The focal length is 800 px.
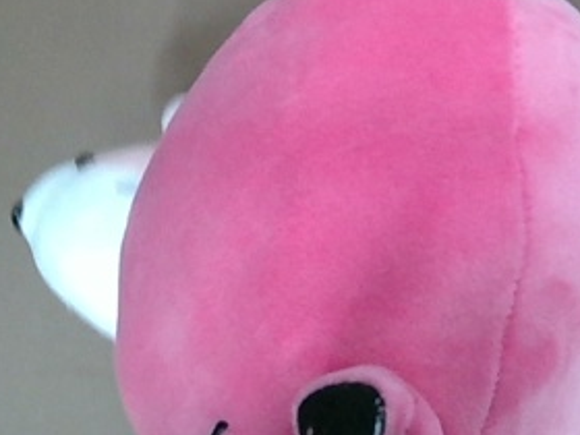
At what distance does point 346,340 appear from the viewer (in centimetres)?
17.0

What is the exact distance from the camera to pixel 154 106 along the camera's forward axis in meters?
0.545

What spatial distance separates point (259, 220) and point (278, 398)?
0.131ft

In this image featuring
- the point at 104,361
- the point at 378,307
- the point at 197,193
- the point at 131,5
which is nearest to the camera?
the point at 378,307

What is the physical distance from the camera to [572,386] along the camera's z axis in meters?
0.180

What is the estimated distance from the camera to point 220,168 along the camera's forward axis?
193mm

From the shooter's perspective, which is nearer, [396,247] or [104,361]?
[396,247]

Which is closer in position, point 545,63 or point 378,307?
point 378,307

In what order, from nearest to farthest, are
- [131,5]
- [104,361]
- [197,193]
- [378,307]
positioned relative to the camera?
[378,307], [197,193], [131,5], [104,361]

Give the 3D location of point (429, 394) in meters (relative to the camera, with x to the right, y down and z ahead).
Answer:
(0.030, 0.038, 0.168)

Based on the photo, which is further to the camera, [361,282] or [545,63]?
[545,63]

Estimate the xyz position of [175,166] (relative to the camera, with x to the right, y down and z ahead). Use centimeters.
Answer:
(-2.7, -1.2, 20.3)

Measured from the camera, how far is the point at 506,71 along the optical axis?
19.6 cm

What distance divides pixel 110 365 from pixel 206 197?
18.49 inches

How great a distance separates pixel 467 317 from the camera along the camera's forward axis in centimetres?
17.2

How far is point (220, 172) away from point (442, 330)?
63 millimetres

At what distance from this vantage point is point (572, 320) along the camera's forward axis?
18.0 centimetres

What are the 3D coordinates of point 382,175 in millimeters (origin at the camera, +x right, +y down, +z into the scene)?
(21, -10, 183)

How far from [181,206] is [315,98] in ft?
0.134

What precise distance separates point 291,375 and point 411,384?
1.00 inches

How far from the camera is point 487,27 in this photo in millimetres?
205

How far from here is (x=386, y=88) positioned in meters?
0.196
